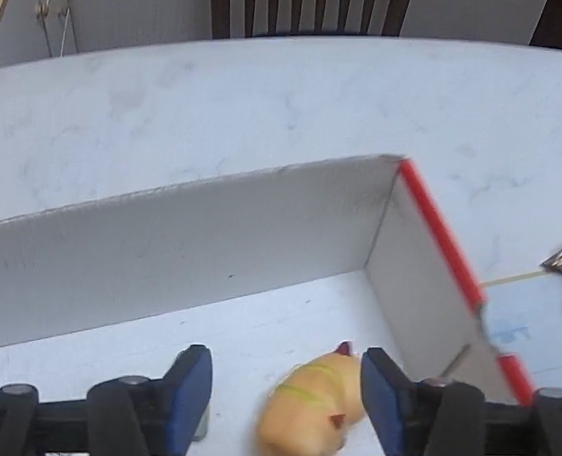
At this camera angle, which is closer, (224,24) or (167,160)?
(167,160)

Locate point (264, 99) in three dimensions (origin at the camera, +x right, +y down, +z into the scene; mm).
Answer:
(-15, -114, 463)

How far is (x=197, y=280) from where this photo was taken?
0.31 meters

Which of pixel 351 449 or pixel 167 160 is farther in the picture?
pixel 167 160

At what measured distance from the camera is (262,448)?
10.01 inches

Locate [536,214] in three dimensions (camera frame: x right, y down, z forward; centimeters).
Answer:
(21.4, -1.2, 41.1)

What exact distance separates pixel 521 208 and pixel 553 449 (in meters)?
0.38

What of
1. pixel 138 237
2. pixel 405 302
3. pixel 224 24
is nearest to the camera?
pixel 138 237

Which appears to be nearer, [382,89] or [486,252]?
[486,252]

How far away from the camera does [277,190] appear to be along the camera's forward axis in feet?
0.89

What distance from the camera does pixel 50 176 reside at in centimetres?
39.1

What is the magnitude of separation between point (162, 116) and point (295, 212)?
205 millimetres

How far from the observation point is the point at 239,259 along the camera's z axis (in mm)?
307

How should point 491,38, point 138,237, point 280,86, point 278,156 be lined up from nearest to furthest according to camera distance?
1. point 138,237
2. point 278,156
3. point 280,86
4. point 491,38

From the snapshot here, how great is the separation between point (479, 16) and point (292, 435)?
4.527 ft

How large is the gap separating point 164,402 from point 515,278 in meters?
0.33

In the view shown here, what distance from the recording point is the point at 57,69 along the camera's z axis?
0.47m

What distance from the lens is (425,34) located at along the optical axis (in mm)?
1330

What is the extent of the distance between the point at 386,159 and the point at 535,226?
0.668 ft

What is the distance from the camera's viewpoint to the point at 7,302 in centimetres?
26.9

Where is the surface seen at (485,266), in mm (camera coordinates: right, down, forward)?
(151, 28, 373)

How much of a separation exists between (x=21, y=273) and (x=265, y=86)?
0.966 feet

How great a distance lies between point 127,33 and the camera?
1.14 metres
